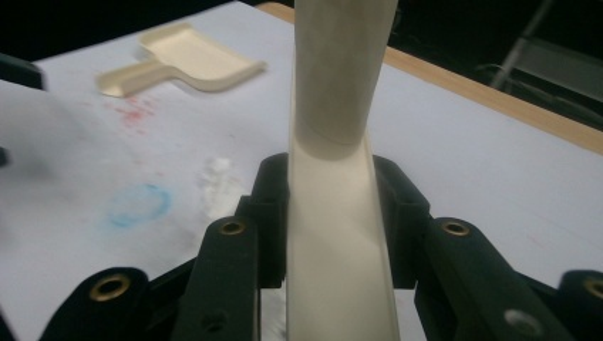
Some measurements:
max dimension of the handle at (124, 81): 0.083 meters
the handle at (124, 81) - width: 0.031 meters
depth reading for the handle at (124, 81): 0.354 meters
